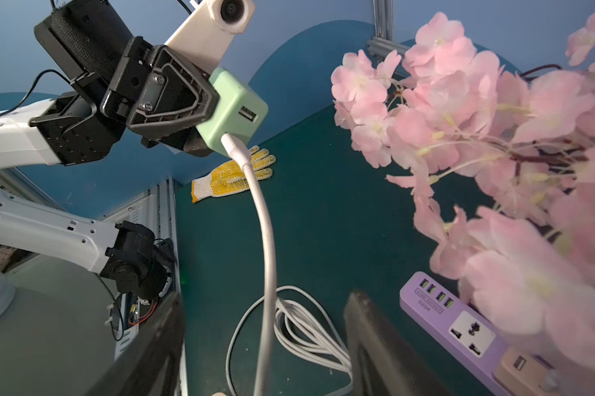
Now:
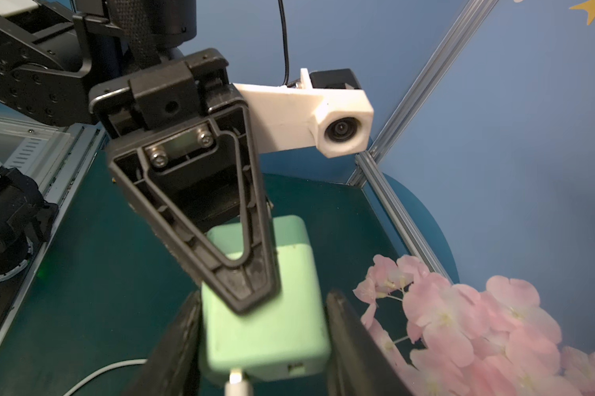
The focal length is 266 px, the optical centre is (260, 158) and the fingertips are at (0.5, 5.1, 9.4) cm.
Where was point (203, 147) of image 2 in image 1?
[162, 84]
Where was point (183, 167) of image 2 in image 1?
[160, 101]
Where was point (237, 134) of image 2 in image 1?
[169, 61]
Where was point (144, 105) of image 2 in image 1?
[122, 91]
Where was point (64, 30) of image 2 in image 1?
[74, 100]
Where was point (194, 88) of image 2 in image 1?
[139, 64]
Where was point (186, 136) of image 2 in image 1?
[151, 87]
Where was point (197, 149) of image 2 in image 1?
[161, 88]
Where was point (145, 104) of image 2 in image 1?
[122, 90]
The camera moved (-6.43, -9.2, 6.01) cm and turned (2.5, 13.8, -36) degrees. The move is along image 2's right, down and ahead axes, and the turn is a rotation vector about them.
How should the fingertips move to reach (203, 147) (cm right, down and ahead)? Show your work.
Same point in image 1: (162, 84)
Lens distortion: small
Corrected for the turn = (162, 84) rotated by (-2.5, -13.8, 36) degrees = (155, 22)
Parallax in y = 22 - 147 = -125 px
Pixels from centre = 22 - 158 = -136 px
Depth = (focal length · move down - pixels from centre · move ahead) / parallax = (266 · (-9.2) - (-136) · 6.01) / (-125) = (-2447.2 - (-817.36)) / (-125) = -1629.84 / (-125) = 13.0 cm
Right of the camera = (x - centre x) · depth / focal length = (203 - 260) · 13.0 / 266 = -2.8 cm
Down from the camera = (y - centre y) · depth / focal length = (147 - 158) · 13.0 / 266 = -0.5 cm
Offset = (right, down, depth) - fingertips = (-2.8, -0.5, 13.0) - (0.5, 5.1, 9.4) = (-3.3, -5.6, 3.6) cm
If I closed now, would that point be between the fingertips? no
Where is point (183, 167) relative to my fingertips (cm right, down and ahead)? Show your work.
Same point in image 1: (160, 101)
Lens distortion: small
Corrected for the turn = (160, 101) rotated by (-2.5, -13.8, 36) degrees = (142, 34)
Parallax in y = 34 - 167 = -133 px
Pixels from centre = 34 - 158 = -124 px
Depth = (focal length · move down - pixels from centre · move ahead) / parallax = (266 · (-9.2) - (-124) · 6.01) / (-133) = (-2447.2 - (-745.24)) / (-133) = -1701.96 / (-133) = 12.8 cm
Right of the camera = (x - centre x) · depth / focal length = (183 - 260) · 12.8 / 266 = -3.7 cm
Down from the camera = (y - centre y) · depth / focal length = (167 - 158) · 12.8 / 266 = 0.4 cm
Offset = (right, down, depth) - fingertips = (-3.7, 0.4, 12.8) - (0.5, 5.1, 9.4) = (-4.2, -4.7, 3.4) cm
If I closed now, would that point be between the fingertips? no
